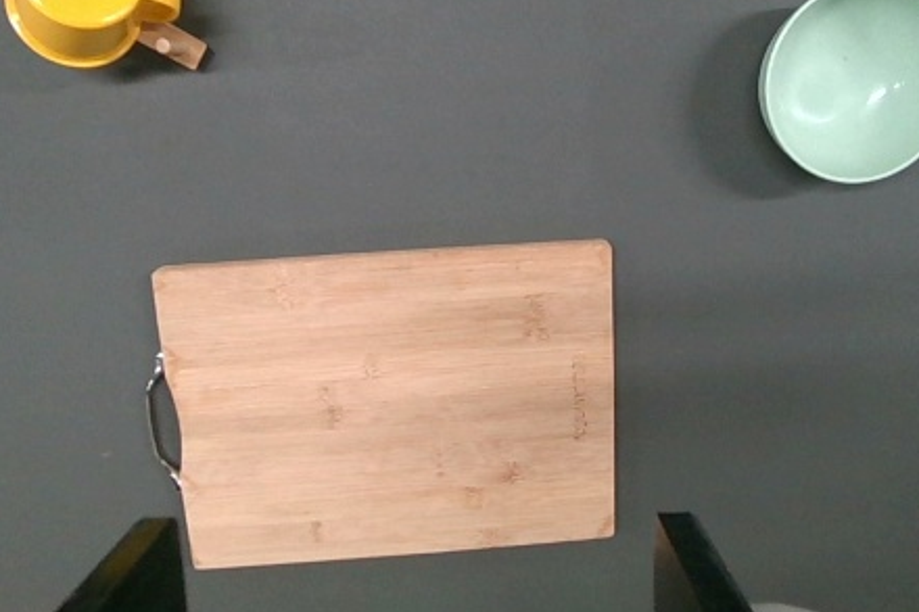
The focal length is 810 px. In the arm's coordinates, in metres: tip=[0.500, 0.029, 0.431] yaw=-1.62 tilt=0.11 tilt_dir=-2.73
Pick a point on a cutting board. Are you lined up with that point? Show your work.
Cutting board: pixel (383, 402)
Spot straight below the gripper: (429, 236)
Offset right in the image: about -0.038 m
Offset up in the image: about -0.123 m
Image right, in the arm's axes = (cos(yaw), sin(yaw)) = (cos(-1.62), sin(-1.62)) = (-0.049, -0.999)
Image up, in the arm's axes = (-sin(yaw), cos(yaw)) = (0.999, -0.049)
Move = offset right * image right + offset up * image up = -0.038 * (-0.049, -0.999) + (-0.123) * (0.999, -0.049) = (-0.121, 0.044) m
New position = tip + move = (0.500, 0.029) + (-0.121, 0.044) = (0.379, 0.073) m
Distance to move = sqrt((-0.121)^2 + 0.044^2) = 0.129 m
Lined up (within 0.02 m)? 0.129 >= 0.02, so no
